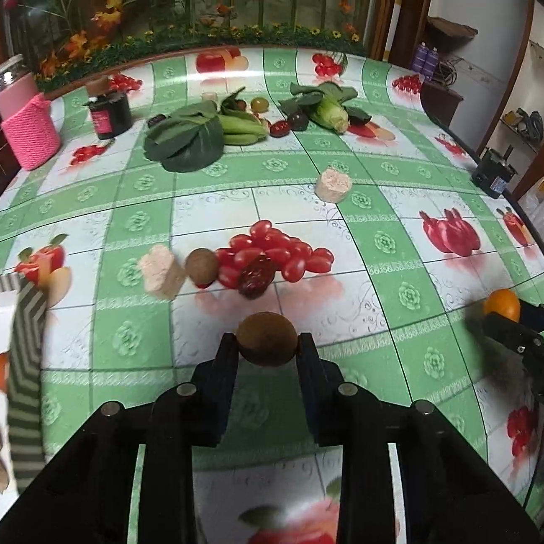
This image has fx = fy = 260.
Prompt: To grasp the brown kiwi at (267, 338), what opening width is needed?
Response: The brown kiwi at (267, 338) measures 1.1 inches across.

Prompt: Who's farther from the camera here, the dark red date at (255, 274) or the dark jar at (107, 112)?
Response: Of the two, the dark red date at (255, 274) and the dark jar at (107, 112), the farther is the dark jar.

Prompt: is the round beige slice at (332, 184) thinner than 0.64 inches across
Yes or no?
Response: No

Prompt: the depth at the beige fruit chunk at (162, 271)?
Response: From the look of it, the beige fruit chunk at (162, 271) is 5.8 inches from the camera.

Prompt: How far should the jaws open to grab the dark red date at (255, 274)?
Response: The dark red date at (255, 274) measures 0.7 inches across.

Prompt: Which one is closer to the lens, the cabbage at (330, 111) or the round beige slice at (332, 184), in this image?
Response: Of the round beige slice at (332, 184) and the cabbage at (330, 111), the one nearer the lens is the round beige slice.

